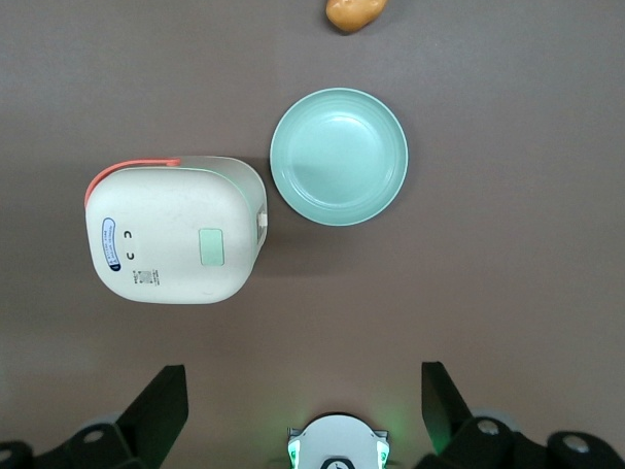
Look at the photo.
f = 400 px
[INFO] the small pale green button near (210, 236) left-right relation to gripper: left
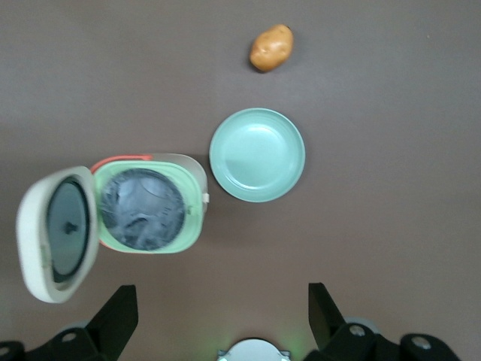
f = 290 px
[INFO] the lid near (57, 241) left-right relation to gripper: left
